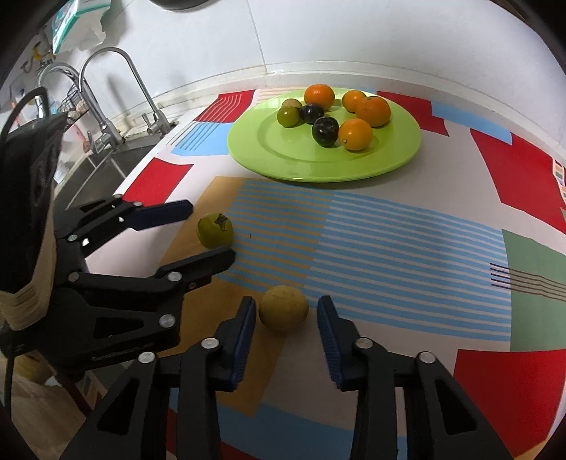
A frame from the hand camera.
Operator: Can you estimate how far the point at (400, 230) is from the sink faucet located at (142, 86)? Round it. Write numbers in words.
Robot: forty-eight centimetres
Operator: Depth check: which is nearer the camera, the point at (228, 282) or the sink faucet located at (142, 86)?
Robot: the point at (228, 282)
Operator: Distance from camera: which is greater, the point at (471, 284) or the point at (359, 157)?
Robot: the point at (359, 157)
Operator: what is distance of the point at (212, 287) to the camera
Round it. Write numbers in words.
Robot: fifteen centimetres
